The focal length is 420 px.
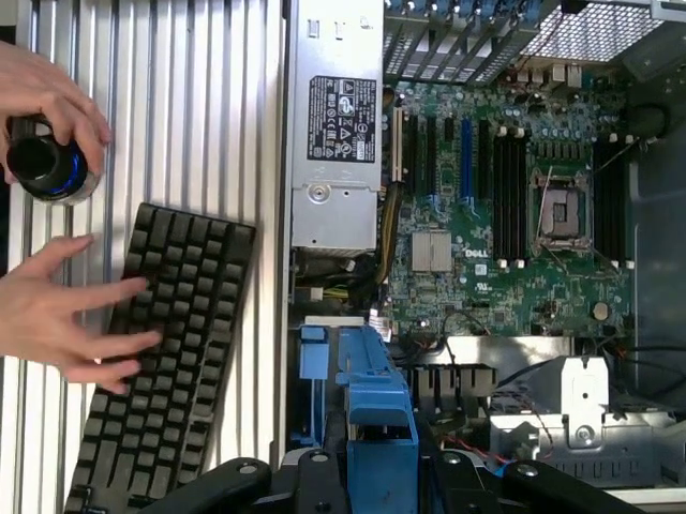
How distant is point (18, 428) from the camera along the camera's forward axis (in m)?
0.439

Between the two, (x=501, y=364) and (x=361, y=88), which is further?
(x=501, y=364)

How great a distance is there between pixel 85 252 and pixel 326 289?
0.277m

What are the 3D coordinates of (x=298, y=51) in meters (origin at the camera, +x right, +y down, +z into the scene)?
(-0.033, -0.157, 0.313)

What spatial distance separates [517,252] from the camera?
478 millimetres

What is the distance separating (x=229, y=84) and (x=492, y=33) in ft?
0.924

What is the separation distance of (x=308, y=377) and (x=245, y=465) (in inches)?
8.34

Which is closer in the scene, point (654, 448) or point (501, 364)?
point (654, 448)

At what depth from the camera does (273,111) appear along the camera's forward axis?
48.3cm

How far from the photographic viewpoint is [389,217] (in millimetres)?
384

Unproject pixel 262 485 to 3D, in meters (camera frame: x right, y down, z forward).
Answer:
(-0.019, 0.054, 0.102)

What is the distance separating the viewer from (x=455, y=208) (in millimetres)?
475

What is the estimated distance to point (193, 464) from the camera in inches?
16.83

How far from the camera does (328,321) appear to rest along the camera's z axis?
321 mm

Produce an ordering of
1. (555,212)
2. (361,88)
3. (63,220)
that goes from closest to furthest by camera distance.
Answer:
(361,88) → (63,220) → (555,212)

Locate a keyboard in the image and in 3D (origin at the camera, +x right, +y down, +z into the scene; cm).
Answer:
[173,354], at (-17.3, 9.5, 43.1)

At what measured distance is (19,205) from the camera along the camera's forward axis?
0.449 metres

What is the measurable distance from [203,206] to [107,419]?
0.242m
